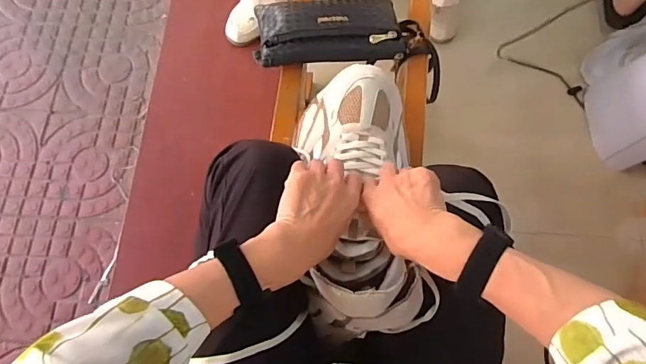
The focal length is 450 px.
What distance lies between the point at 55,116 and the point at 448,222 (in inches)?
38.75

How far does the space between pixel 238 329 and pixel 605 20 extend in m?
1.19

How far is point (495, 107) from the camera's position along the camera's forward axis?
41.27 inches

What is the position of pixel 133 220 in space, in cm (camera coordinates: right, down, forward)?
(-38.2, 7.8, 89.9)

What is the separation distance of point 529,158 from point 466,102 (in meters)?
0.19

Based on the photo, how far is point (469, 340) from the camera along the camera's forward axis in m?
0.67

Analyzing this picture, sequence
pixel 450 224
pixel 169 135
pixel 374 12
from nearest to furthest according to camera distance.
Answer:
pixel 450 224
pixel 374 12
pixel 169 135

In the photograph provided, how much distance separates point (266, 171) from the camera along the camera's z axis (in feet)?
1.64

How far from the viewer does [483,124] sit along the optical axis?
104.5 centimetres

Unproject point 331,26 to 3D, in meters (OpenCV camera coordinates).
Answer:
(0.013, -0.221, 0.639)

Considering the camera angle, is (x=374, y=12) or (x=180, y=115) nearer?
(x=374, y=12)

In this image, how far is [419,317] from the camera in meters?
0.47

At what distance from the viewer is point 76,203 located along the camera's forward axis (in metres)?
0.96

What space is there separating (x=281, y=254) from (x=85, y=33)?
1001mm

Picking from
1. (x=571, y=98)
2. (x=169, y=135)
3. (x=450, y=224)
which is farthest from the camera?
(x=571, y=98)

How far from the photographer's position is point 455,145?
40.81 inches

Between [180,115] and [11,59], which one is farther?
[11,59]

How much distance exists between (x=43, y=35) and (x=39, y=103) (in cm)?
18.5

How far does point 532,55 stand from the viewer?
1.05 meters

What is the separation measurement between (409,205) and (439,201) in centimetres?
3.0

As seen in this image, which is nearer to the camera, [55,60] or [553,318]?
[553,318]

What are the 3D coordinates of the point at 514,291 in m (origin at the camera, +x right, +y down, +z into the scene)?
(0.151, 0.086, 0.353)

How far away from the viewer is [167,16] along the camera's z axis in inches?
43.39
